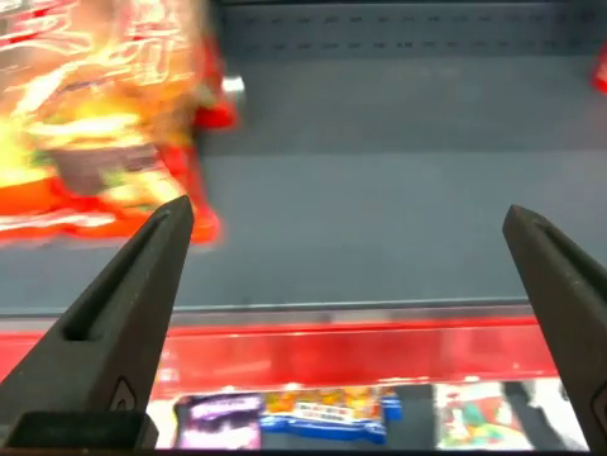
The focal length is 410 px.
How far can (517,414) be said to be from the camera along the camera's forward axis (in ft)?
1.766

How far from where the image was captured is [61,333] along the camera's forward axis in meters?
0.078

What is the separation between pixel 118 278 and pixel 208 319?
0.129 meters

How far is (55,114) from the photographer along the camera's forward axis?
23.3cm

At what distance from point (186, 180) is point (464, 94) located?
25.8cm

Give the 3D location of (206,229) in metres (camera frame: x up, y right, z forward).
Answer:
(-0.001, -0.059, 0.252)

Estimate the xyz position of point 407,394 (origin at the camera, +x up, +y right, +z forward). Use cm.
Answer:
(-23.6, 14.8, 57.0)

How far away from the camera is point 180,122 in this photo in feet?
0.887

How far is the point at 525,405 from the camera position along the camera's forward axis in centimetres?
54.5

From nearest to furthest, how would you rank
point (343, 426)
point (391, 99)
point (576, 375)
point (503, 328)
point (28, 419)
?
point (28, 419) → point (576, 375) → point (503, 328) → point (391, 99) → point (343, 426)

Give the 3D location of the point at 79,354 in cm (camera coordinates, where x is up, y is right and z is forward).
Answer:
(-2.3, -4.1, 7.4)

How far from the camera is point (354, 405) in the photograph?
0.540 m

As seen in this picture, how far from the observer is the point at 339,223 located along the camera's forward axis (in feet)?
0.862

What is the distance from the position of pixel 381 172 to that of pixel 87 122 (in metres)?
0.188

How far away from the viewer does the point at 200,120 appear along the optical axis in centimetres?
33.8

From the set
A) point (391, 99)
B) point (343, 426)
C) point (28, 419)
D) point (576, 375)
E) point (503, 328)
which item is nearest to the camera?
point (28, 419)

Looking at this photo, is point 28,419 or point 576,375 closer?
point 28,419

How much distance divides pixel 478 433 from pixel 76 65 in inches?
23.14

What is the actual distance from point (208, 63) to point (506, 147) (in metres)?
0.232

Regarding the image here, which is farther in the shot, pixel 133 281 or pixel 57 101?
pixel 57 101

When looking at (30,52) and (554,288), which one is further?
(30,52)

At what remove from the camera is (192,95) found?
280mm

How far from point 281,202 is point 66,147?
12.8cm
